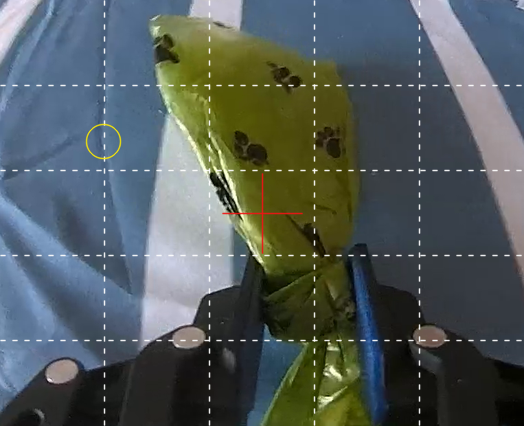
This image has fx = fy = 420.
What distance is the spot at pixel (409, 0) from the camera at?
227 mm
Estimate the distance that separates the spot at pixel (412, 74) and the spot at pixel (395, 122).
37 mm
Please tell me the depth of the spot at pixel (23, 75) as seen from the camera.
179 mm
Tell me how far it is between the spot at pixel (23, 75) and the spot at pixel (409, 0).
227 mm
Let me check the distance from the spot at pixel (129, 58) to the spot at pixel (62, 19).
64 mm
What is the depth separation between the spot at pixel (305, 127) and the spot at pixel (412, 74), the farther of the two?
55 mm
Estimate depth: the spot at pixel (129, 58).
186 mm
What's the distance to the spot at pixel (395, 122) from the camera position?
171 mm
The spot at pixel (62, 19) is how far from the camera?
204 mm
